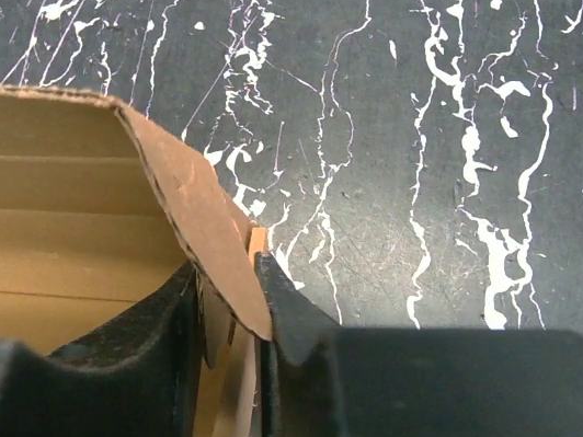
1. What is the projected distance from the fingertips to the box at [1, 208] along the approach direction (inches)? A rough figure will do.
around 2 inches
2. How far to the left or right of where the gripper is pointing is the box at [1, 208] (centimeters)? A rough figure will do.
10 centimeters left
